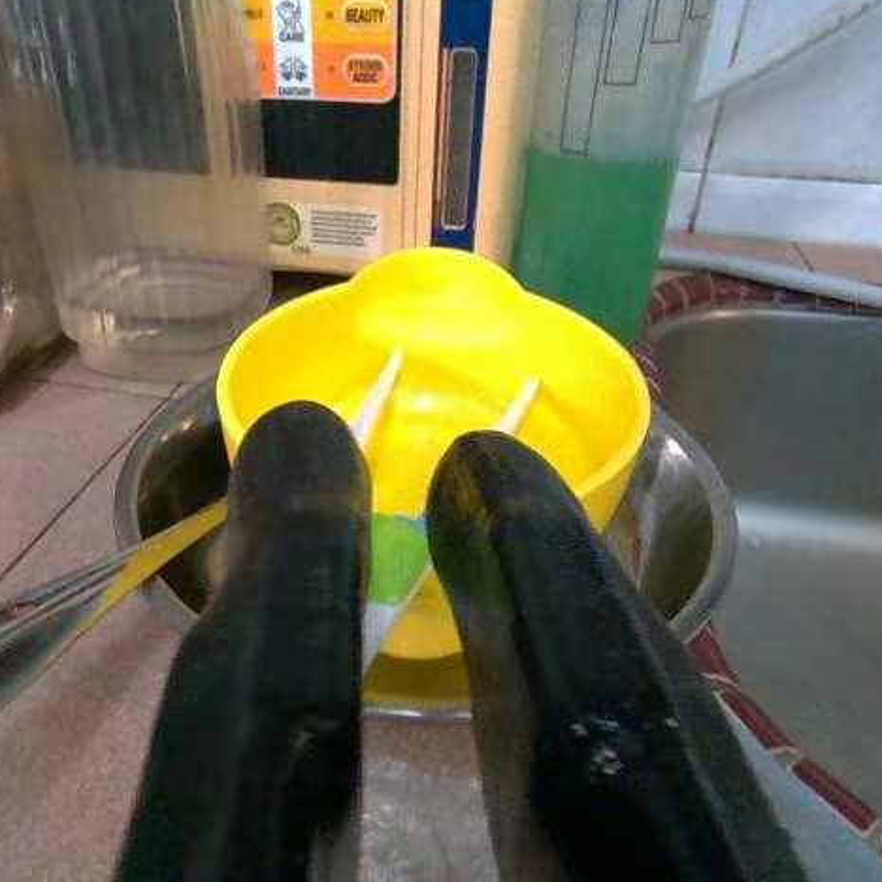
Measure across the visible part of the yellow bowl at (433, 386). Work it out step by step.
Real size ≈ 10.7 cm
Edge pixels: (261, 320), (634, 463)
Size in the image = √((634 - 261)² + (463 - 320)²) = 399 px
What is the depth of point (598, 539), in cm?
7.7
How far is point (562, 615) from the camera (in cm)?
6.5
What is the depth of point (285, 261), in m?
0.35
